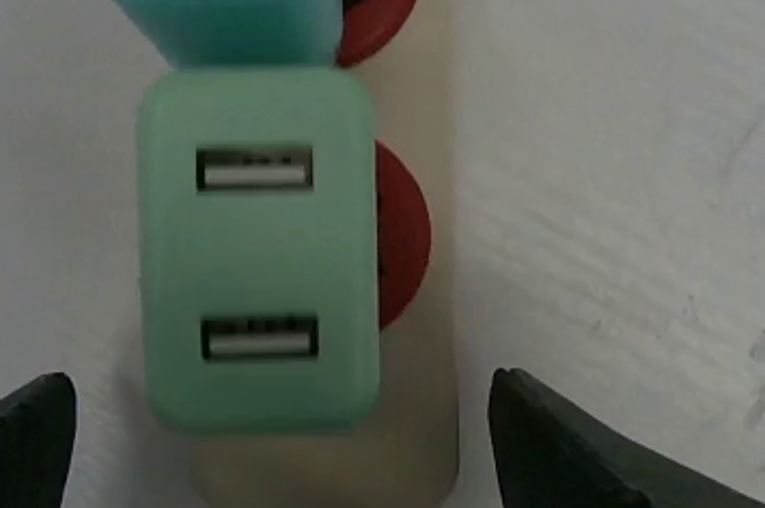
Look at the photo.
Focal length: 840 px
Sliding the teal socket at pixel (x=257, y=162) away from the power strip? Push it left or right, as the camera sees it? Left.
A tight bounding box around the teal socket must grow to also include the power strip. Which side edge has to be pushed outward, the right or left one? Right.
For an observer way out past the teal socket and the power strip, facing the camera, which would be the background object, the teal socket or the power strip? The teal socket.
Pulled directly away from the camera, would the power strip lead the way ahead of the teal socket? Yes.
